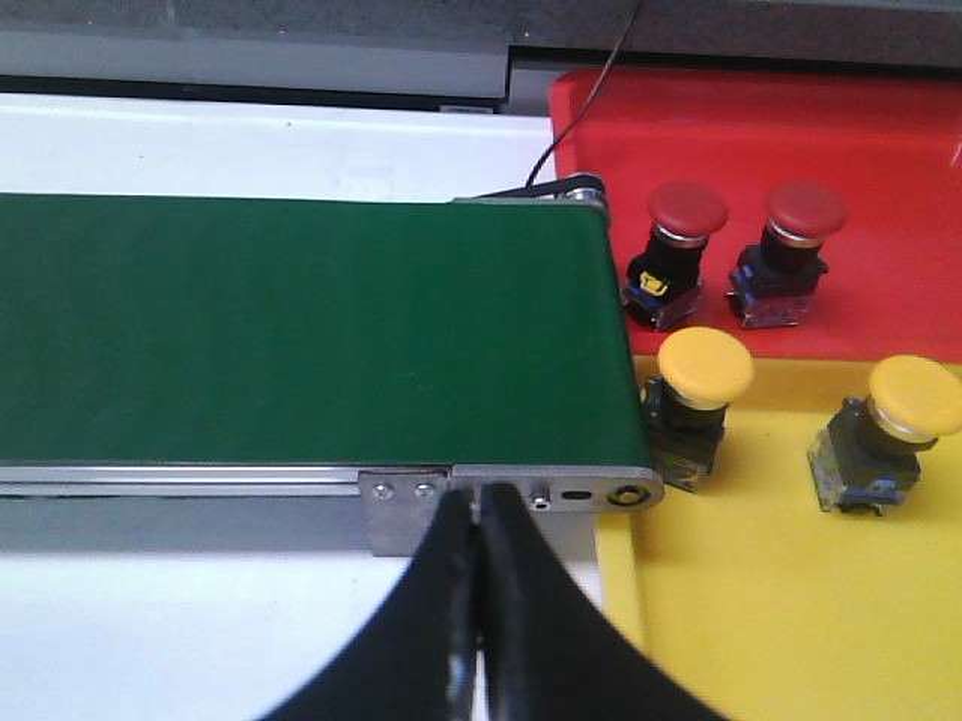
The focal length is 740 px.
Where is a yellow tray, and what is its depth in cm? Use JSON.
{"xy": [786, 609], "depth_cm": 31.1}
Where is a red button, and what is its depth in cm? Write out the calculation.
Pixel: (686, 209)
Edge pixels: (650, 208), (726, 208)
Size in pixels = 726 − 650 = 76 px
Actual size ≈ 3.6 cm
Distance = focal length × actual size / size in pixels = 740 × 3.6 / 76 = 35.1 cm
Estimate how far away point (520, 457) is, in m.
0.28
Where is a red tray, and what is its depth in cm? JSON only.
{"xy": [880, 138], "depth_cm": 52.9}
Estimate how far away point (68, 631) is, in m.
0.30
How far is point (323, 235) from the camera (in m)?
0.35
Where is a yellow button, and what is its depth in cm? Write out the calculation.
Pixel: (707, 364)
Edge pixels: (675, 334), (736, 396)
Size in pixels = √((736 − 675)² + (396 − 334)²) = 87 px
Actual size ≈ 3.5 cm
Distance = focal length × actual size / size in pixels = 740 × 3.5 / 87 = 29.8 cm
